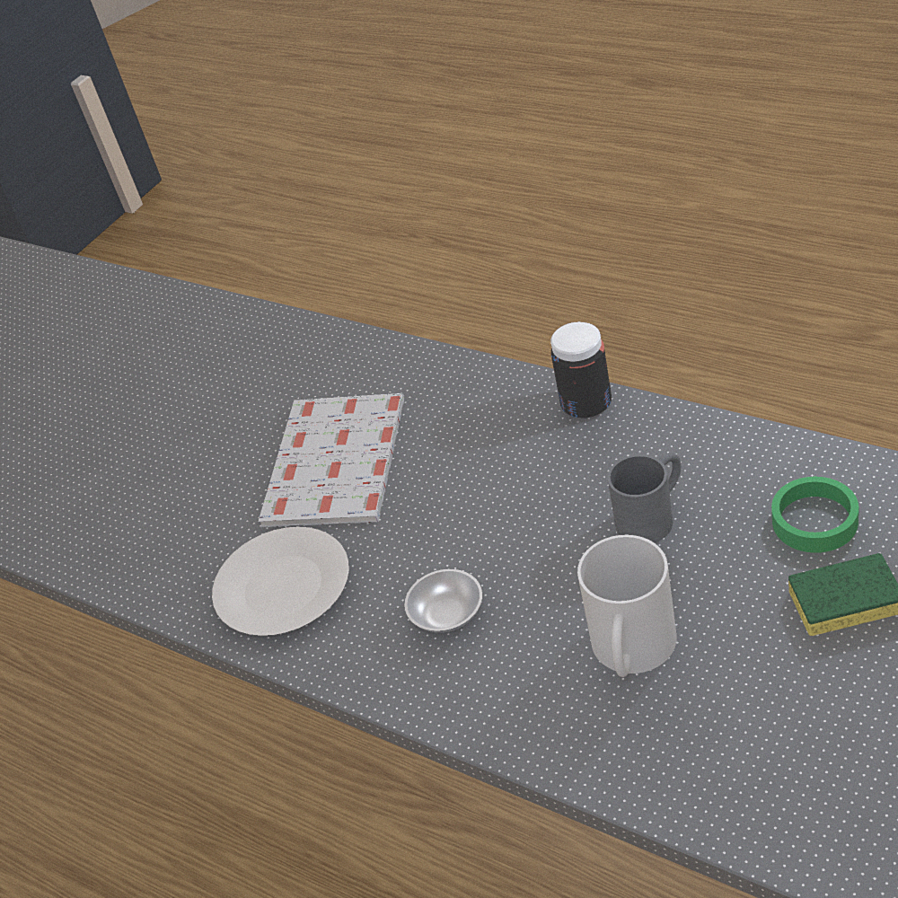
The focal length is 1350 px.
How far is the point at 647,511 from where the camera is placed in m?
1.488

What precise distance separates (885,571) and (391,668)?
533 mm

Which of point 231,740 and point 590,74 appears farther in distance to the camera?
point 590,74

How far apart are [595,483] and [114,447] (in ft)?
2.197

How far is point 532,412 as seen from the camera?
5.648ft

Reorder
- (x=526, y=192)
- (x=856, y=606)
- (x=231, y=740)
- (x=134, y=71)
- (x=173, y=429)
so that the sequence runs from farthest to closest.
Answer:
1. (x=134, y=71)
2. (x=526, y=192)
3. (x=231, y=740)
4. (x=173, y=429)
5. (x=856, y=606)

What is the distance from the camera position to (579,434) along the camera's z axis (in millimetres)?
1676

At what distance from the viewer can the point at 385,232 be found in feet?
11.182

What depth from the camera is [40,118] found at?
11.166 feet

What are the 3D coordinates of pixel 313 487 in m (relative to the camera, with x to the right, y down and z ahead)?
(-0.169, 0.048, 1.684)

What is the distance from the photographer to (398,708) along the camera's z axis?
4.688 ft

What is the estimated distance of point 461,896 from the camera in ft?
6.757

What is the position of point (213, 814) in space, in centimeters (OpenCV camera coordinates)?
(-39.3, 61.1, 225.3)

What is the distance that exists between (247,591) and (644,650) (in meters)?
0.486

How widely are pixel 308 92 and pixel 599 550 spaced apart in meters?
2.935

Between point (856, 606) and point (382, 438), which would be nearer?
point (856, 606)

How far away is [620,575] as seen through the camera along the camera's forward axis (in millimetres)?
1427
